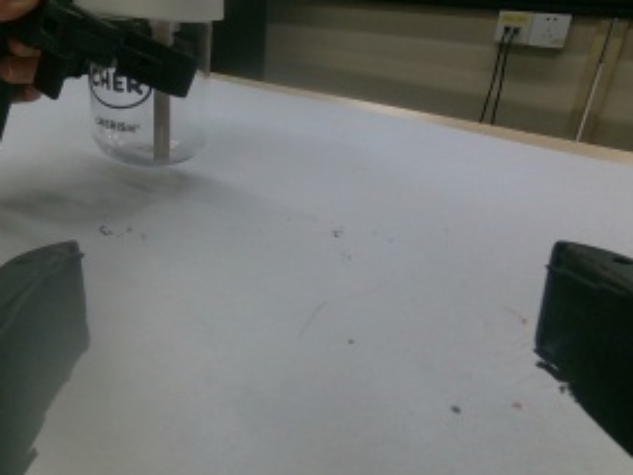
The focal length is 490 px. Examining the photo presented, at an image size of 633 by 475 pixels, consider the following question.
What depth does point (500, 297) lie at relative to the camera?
0.24 meters

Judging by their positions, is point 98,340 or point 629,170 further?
point 629,170

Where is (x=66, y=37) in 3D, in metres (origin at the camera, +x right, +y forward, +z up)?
(-0.116, 0.216, 0.093)

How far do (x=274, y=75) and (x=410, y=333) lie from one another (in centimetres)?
167.4

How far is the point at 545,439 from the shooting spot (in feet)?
0.56

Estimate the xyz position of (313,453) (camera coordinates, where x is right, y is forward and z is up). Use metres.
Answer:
(-0.001, 0.159, -0.069)

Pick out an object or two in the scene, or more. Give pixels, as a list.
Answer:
- clear glass jar (148, 116)

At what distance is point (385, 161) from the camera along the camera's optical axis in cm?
37.4

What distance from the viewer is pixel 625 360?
3.03 inches

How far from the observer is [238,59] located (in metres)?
1.28

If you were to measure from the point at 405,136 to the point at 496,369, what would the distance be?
0.26 m

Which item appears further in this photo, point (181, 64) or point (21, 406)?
point (181, 64)

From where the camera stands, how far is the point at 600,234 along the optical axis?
29.2cm

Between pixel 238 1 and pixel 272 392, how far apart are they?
1219mm

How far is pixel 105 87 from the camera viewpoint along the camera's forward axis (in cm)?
28.1

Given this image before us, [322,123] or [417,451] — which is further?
[322,123]

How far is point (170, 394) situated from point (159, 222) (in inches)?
5.13

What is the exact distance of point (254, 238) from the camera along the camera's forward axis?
0.27 m
